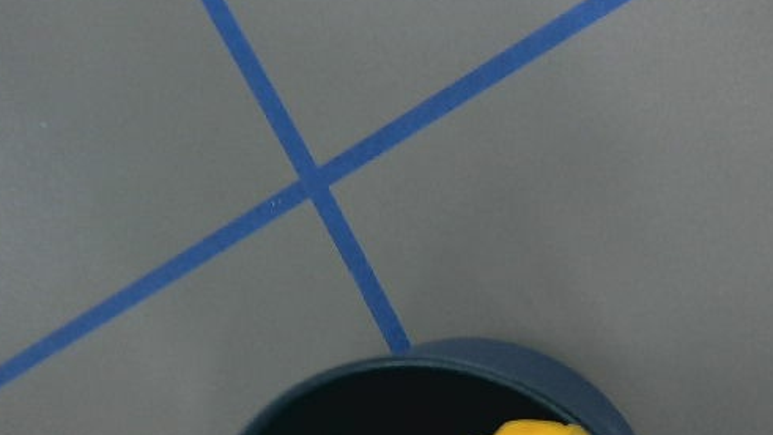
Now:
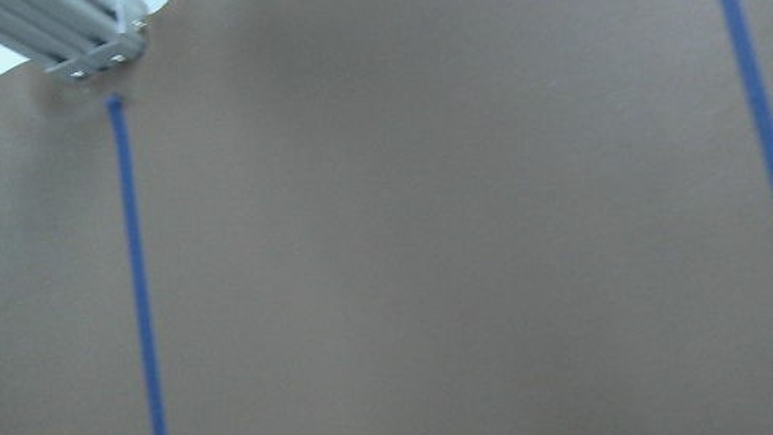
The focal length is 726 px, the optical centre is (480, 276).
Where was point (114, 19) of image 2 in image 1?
out of view
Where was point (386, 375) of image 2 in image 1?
out of view
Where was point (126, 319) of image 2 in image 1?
out of view
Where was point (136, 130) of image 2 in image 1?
out of view
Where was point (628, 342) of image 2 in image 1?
out of view
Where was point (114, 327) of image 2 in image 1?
out of view
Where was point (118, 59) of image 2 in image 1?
out of view
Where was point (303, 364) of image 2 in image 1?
out of view
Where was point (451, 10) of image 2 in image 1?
out of view
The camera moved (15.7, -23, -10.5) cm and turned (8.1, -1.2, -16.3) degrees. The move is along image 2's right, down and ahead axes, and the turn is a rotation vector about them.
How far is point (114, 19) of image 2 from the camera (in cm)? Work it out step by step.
Match in image 1: out of view, so can't triangulate
Estimated depth ~ 47.8 cm
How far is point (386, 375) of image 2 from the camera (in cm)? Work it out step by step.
Match in image 1: out of view, so can't triangulate
Estimated depth ~ 42.7 cm
